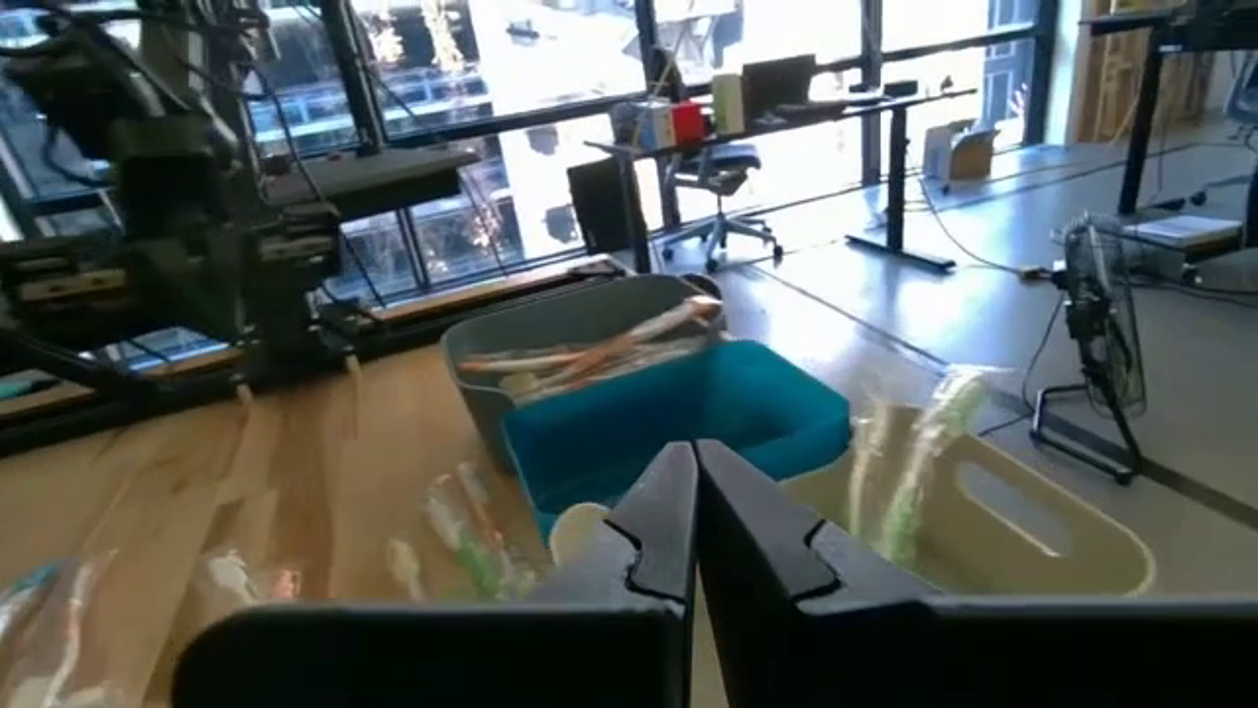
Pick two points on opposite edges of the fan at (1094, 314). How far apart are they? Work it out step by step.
True size ≈ 62.6 cm
Edges: (1085, 460), (1100, 221)
Size in pixels = √((1100 − 1085)² + (460 − 221)²) = 239 px
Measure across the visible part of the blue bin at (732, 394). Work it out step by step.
True size ≈ 20.6 cm
Edges: (515, 470), (833, 391)
Size in pixels = √((833 − 515)² + (470 − 391)²) = 328 px
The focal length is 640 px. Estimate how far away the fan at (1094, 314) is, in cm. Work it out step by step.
Depth = focal length × true size / size in pixels = 640 × 62.6 / 239 = 167.6 cm
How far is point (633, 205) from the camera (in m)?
2.577
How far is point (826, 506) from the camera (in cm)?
32.3
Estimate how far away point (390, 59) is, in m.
3.216
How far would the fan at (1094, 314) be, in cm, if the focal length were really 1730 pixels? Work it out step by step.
Depth = focal length × true size / size in pixels = 1730 × 62.6 / 239 = 453.1 cm
